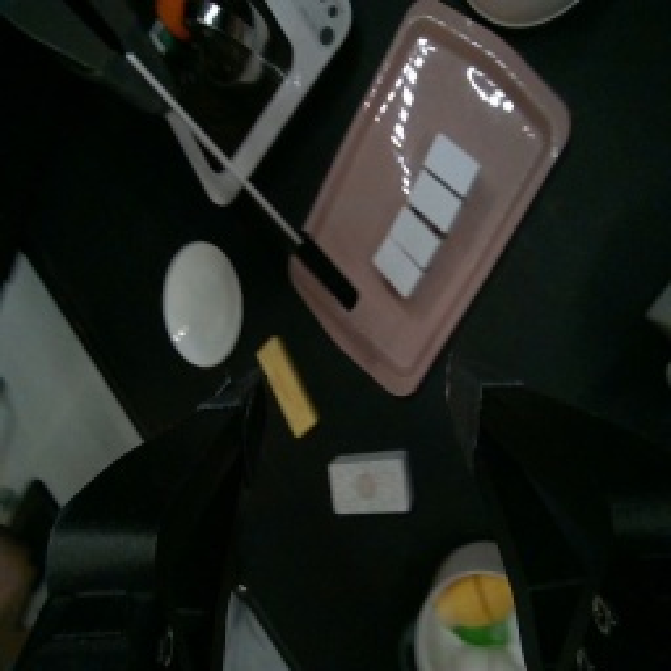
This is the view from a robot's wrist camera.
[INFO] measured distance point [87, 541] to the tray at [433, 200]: 341 mm.
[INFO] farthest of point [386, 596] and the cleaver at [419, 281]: Not in view.
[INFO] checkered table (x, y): Not found.
